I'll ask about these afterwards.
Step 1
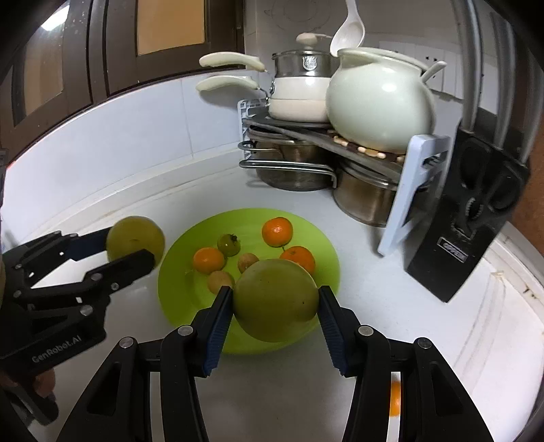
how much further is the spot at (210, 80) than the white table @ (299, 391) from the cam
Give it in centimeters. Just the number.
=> 17.3
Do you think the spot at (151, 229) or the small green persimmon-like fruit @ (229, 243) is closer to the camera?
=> spot at (151, 229)
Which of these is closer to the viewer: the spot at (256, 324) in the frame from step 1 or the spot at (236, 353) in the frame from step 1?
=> spot at (256, 324) in the frame from step 1
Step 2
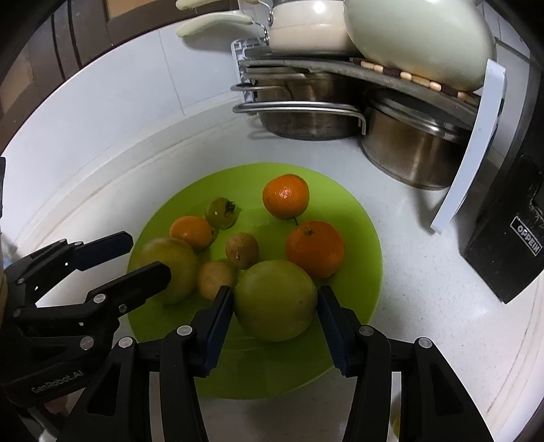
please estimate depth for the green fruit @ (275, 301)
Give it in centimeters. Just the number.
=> 10.2
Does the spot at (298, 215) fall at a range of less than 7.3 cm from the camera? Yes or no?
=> no
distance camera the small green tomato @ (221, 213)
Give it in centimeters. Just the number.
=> 17.7
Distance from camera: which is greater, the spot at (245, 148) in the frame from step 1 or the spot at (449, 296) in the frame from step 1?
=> spot at (245, 148) in the frame from step 1
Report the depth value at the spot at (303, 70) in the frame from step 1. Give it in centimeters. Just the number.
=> 27.6
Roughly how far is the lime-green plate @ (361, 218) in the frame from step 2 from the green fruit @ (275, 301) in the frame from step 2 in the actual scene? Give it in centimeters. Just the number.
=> 10.4
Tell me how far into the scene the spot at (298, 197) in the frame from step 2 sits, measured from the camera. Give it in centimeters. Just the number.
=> 16.6
